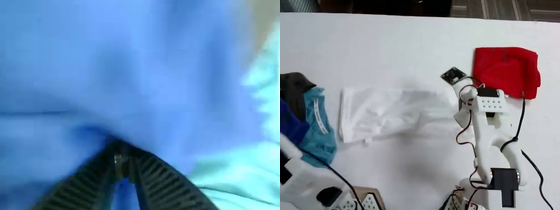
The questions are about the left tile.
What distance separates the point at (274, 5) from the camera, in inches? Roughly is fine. 5 inches.
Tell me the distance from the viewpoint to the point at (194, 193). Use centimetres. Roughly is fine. 9 centimetres.
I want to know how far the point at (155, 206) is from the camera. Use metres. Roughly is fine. 0.09 metres.
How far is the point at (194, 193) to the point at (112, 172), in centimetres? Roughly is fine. 4 centimetres.
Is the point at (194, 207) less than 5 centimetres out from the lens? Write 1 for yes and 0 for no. 0
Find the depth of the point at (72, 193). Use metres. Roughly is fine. 0.09 metres.
